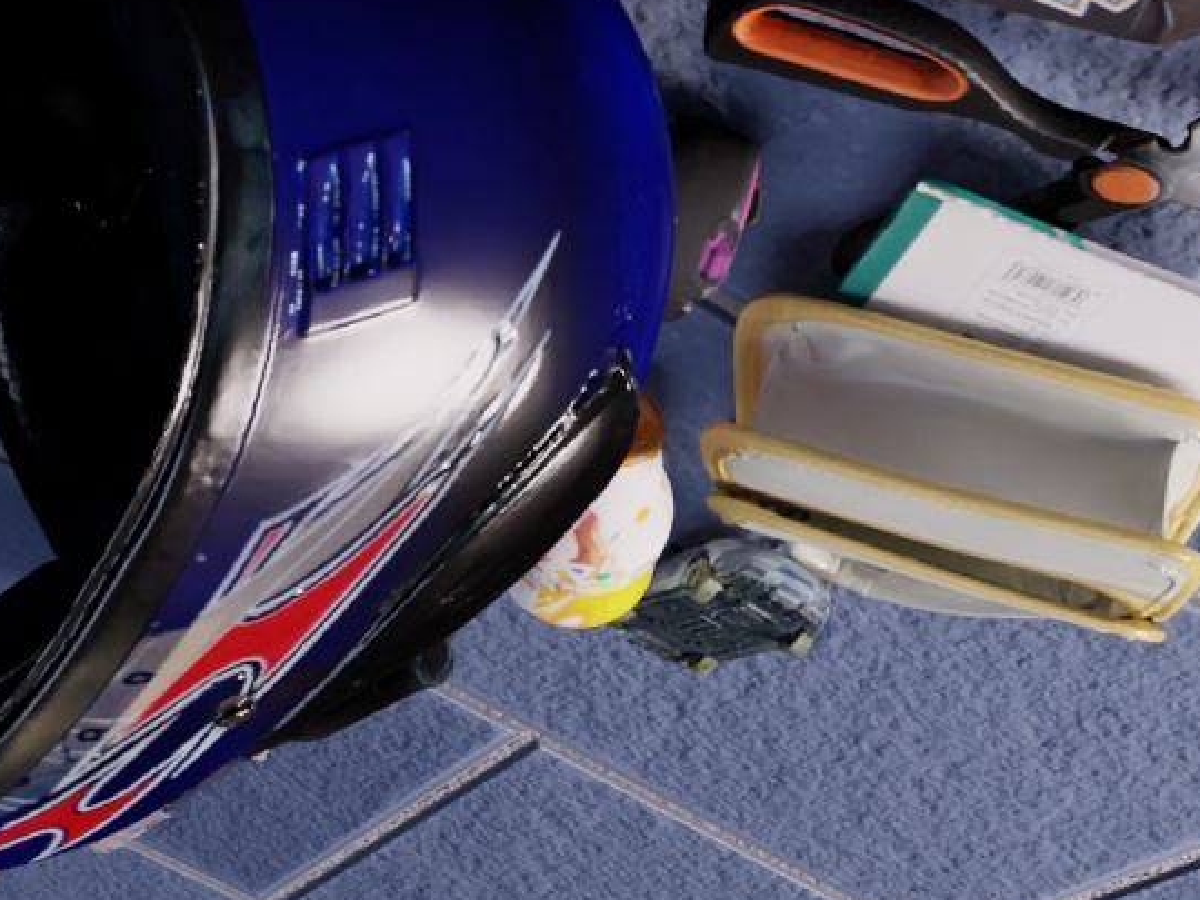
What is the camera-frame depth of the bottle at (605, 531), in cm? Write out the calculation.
Opposite edges: (660, 411), (524, 611)
Actual size parallel to the image plane ≈ 9.1 cm
Size in the image = √((660 - 524)² + (611 - 411)²) = 242 px
Focal length ≈ 2040 px
Distance from the camera = focal length · actual size / size in the image = 2040 · 9.1 / 242 = 76.7 cm
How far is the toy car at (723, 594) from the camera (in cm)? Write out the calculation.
Opposite edges: (616, 624), (824, 622)
Actual size parallel to the image plane ≈ 8.4 cm
Size in the image = √((824 - 616)² + (624 - 622)²) = 208 px
Distance from the camera = focal length · actual size / size in the image = 2040 · 8.4 / 208 = 82.4 cm
